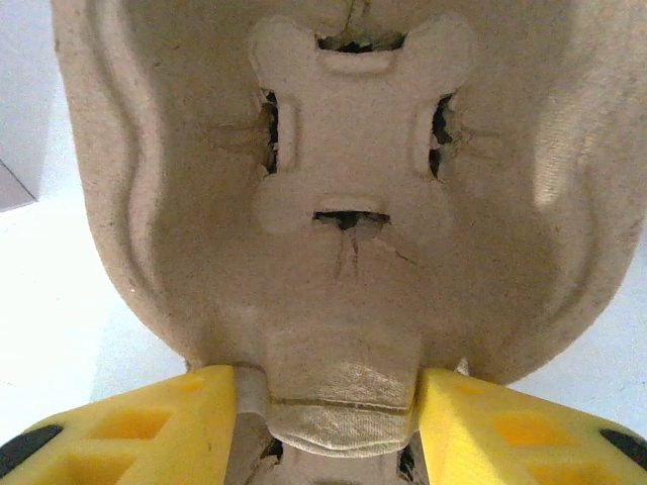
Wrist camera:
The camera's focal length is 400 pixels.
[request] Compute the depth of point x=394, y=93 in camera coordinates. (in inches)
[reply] 4.0 inches
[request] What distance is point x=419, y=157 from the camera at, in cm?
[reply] 10.4 centimeters
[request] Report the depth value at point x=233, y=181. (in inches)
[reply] 3.9 inches
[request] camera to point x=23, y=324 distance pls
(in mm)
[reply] 189 millimeters
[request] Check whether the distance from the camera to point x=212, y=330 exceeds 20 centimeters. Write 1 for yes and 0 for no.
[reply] 0
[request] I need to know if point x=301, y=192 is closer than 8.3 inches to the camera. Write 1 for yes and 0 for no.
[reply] 1
